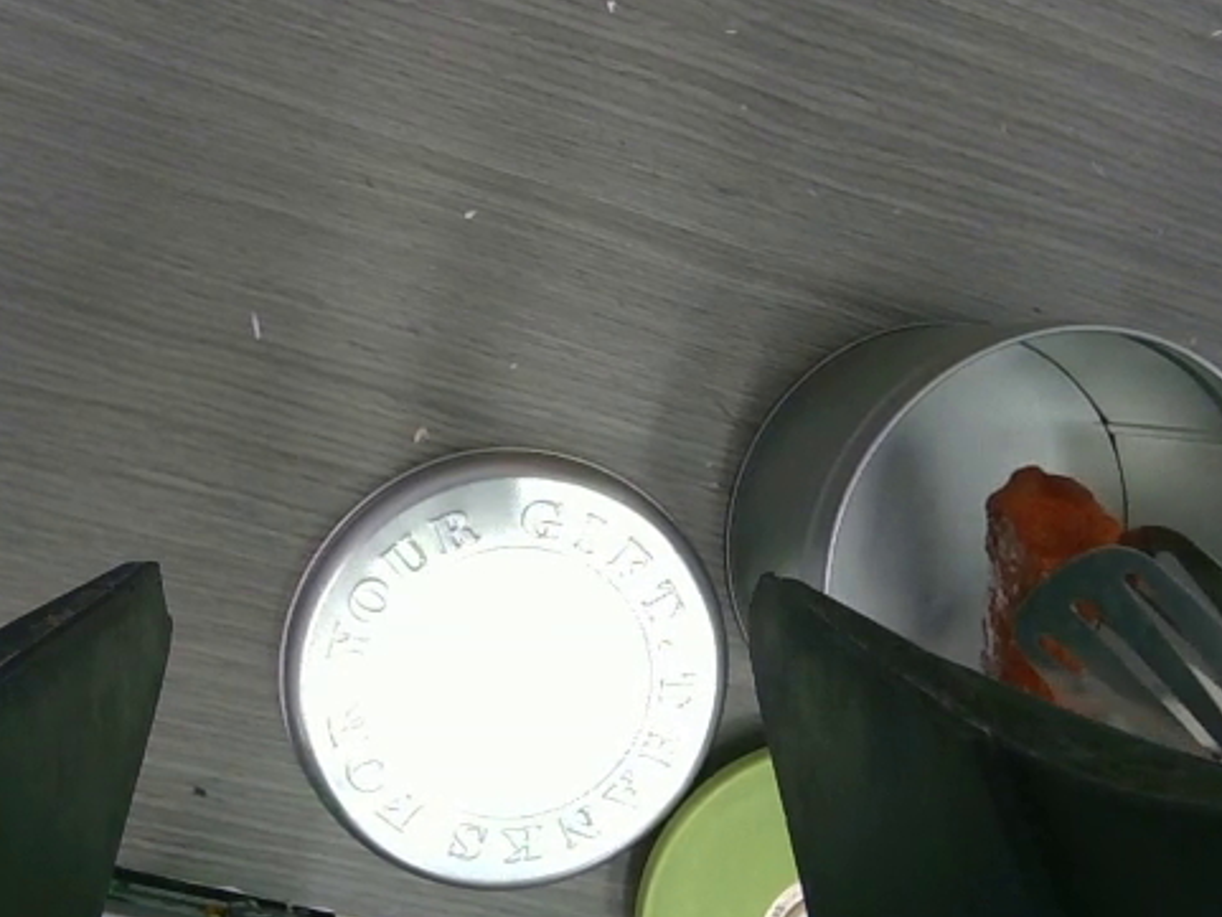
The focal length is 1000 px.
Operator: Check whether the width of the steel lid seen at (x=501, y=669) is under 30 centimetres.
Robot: Yes
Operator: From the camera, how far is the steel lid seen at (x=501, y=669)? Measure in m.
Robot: 0.288 metres
